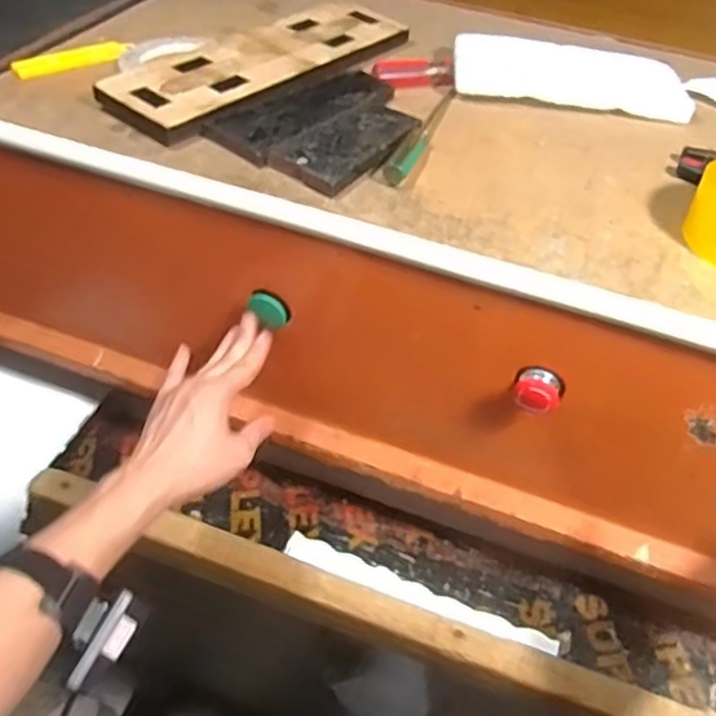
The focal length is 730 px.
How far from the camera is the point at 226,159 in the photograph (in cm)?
66.0

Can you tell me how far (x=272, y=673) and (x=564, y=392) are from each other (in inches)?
48.60

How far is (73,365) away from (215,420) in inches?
12.31

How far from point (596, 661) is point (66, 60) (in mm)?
827

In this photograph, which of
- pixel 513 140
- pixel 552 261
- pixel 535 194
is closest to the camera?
pixel 552 261

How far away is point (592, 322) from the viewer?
57.9 centimetres

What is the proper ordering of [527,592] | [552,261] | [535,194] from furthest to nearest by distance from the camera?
1. [527,592]
2. [535,194]
3. [552,261]

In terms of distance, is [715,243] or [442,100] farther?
[442,100]

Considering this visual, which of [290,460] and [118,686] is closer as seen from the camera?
[290,460]

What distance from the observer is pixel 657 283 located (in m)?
0.565

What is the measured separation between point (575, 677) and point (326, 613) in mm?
247

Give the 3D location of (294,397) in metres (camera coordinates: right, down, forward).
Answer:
(-0.066, 0.040, 0.801)

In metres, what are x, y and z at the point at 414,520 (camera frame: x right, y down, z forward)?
(0.067, 0.182, 0.848)

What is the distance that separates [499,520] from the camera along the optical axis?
29.02 inches

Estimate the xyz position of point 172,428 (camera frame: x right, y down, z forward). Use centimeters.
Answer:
(-14.9, 5.5, 61.7)

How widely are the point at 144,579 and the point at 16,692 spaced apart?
1211 millimetres

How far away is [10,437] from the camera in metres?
0.928

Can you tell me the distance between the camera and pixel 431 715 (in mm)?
1636

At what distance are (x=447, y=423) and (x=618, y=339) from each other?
0.192 m

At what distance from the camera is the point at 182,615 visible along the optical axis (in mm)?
1656

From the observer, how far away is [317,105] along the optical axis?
0.721 metres

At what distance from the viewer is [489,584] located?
2.631 feet

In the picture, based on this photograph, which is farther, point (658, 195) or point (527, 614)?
point (527, 614)
